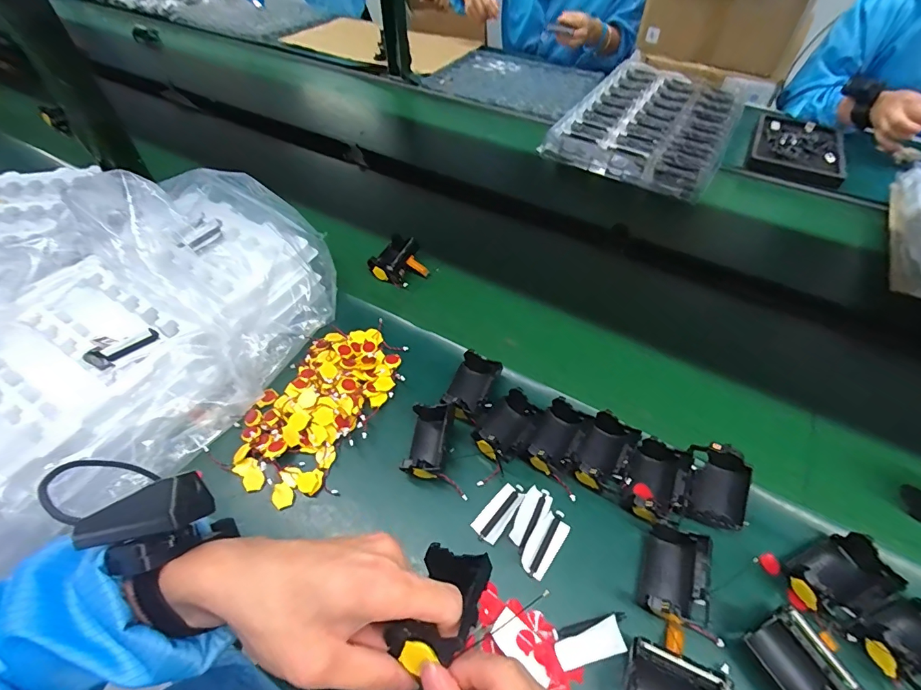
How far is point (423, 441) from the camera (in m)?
0.430
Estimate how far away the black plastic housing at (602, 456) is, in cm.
44.6
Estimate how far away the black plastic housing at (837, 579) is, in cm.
37.4
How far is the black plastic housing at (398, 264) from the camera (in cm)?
64.3
